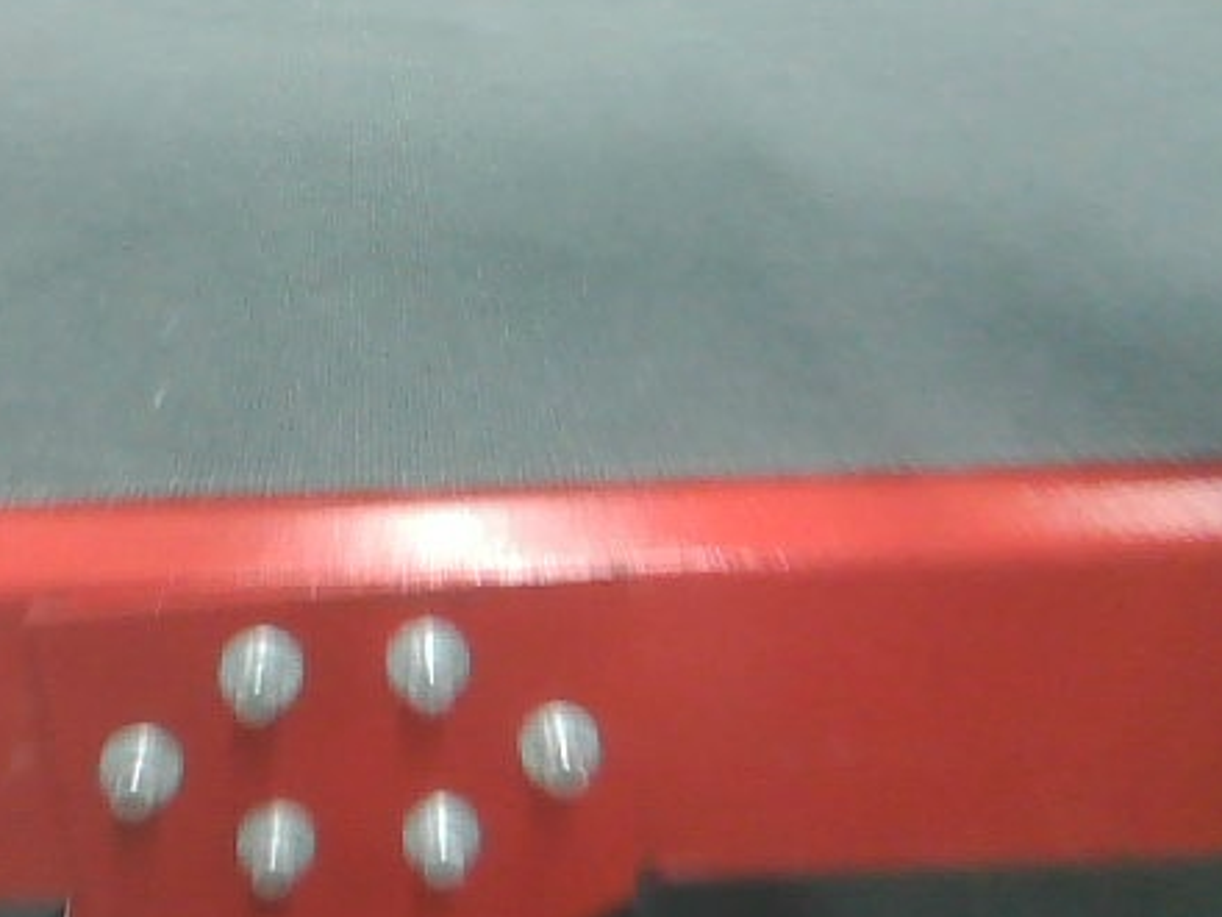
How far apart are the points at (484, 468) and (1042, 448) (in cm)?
14.6
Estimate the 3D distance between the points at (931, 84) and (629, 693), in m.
0.452
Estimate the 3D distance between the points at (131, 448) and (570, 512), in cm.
11.8
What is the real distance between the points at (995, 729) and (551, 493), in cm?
12.8
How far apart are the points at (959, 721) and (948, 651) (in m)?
0.022
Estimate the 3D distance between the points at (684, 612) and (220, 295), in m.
0.202
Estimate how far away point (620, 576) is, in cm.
32.4
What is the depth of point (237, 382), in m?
0.400
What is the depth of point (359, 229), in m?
0.518
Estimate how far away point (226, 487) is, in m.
0.351
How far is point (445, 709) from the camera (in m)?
0.338
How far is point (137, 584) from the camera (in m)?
0.322
